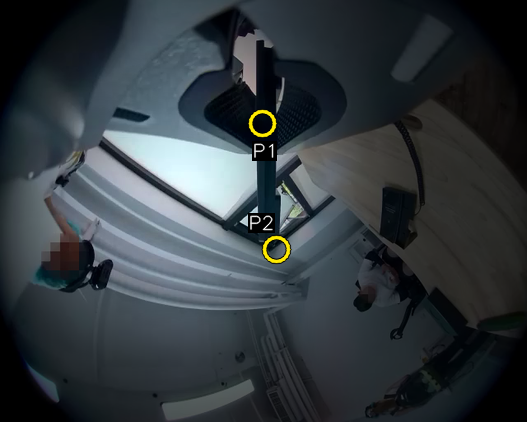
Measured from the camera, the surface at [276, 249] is 1.90 m away.
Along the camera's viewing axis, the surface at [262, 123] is 0.09 m out.
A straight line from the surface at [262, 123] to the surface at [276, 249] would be 1.93 m long.
